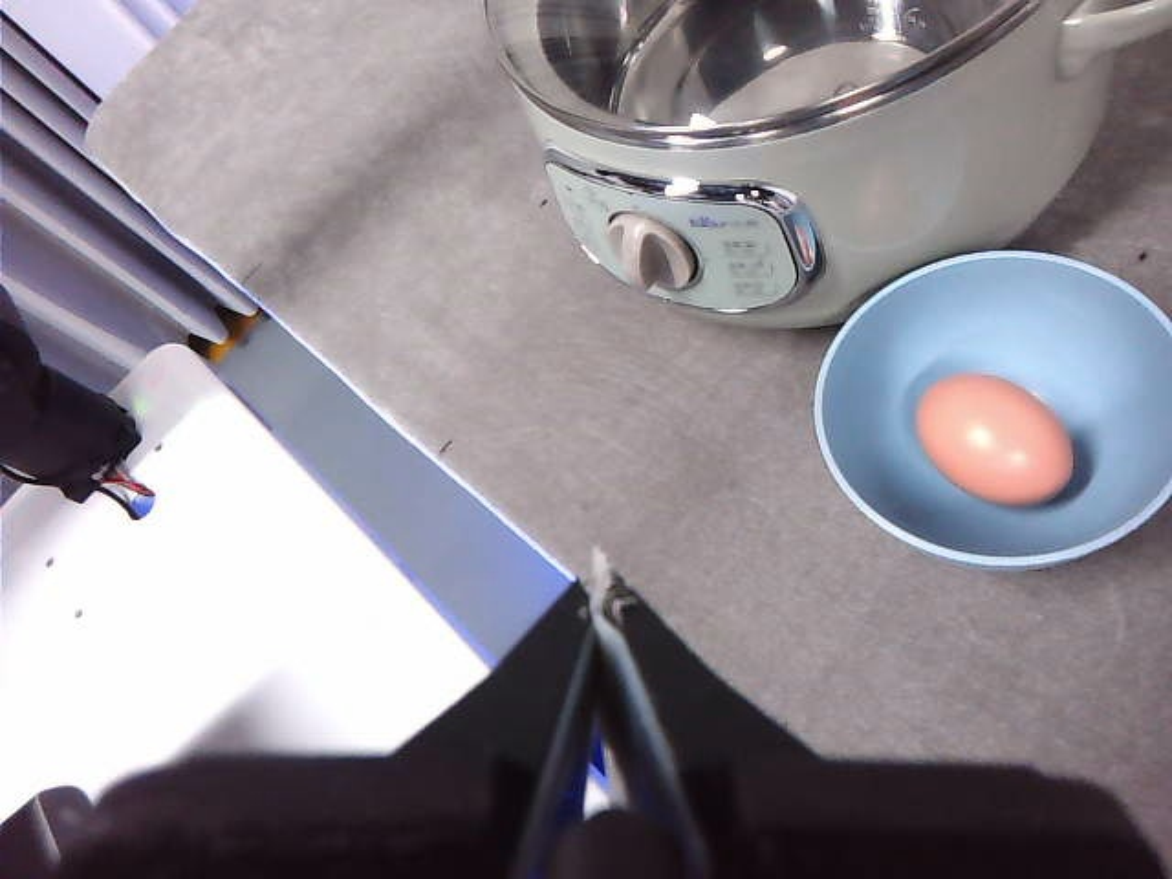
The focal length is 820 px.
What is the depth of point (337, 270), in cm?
52.1
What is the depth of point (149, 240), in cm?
150.2
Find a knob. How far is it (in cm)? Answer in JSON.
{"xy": [656, 257], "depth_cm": 32.3}
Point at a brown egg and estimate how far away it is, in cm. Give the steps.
Position in the image: (986, 431)
Opposite edges: (937, 383), (1051, 497)
Size in the image = sqrt((1051 - 937)^2 + (497 - 383)^2) = 161 px
True size: about 5.7 cm
Distance = focal length * true size / size in the image = 820 * 5.7 / 161 = 29.0 cm
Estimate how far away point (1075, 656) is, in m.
0.294
